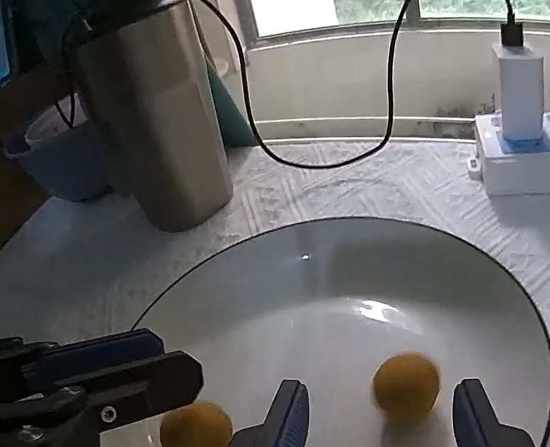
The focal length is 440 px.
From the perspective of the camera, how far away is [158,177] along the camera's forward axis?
0.949ft

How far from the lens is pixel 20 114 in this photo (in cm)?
41.0

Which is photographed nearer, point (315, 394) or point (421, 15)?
point (315, 394)

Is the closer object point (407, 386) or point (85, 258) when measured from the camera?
point (407, 386)

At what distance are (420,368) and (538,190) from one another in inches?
6.45

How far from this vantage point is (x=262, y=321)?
8.23 inches

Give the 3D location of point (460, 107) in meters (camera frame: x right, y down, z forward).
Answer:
(0.760, -0.514, 1.688)

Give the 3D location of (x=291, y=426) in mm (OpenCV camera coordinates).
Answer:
(2, 49, 98)

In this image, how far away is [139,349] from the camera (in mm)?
165

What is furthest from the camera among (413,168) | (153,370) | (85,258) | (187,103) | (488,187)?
(85,258)

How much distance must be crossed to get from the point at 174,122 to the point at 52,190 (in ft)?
0.650

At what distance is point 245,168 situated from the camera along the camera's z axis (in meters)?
0.362

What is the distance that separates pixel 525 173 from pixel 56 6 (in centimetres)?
54.4

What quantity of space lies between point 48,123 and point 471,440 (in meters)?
0.445

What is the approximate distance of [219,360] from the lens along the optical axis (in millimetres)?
197

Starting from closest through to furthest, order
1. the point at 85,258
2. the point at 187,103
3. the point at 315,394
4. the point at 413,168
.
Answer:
the point at 315,394 → the point at 187,103 → the point at 413,168 → the point at 85,258

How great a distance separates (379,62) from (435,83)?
0.828 feet

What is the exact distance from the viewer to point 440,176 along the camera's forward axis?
0.278 metres

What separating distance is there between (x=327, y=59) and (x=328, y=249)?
1753 mm

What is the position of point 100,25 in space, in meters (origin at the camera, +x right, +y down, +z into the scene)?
(-0.113, -0.122, 0.236)

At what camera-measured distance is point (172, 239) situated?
1.014 ft

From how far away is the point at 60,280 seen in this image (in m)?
0.311

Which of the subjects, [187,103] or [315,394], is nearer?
[315,394]
